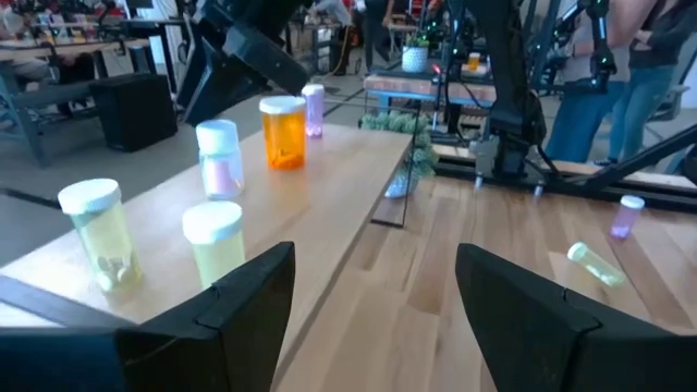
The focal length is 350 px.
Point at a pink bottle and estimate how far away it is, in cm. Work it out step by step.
Position in the image: (630, 203)
Endpoints: (621, 237), (634, 196)
Apparent size = √((634 - 621)² + (237 - 196)²) = 43 px
Actual size ≈ 6.5 cm
Distance = focal length × actual size / apparent size = 350 × 6.5 / 43 = 52.9 cm
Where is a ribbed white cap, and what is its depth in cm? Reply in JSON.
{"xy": [88, 196], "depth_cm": 18.1}
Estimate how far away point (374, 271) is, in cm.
45.1
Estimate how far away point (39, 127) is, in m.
3.117
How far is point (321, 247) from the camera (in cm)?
24.9
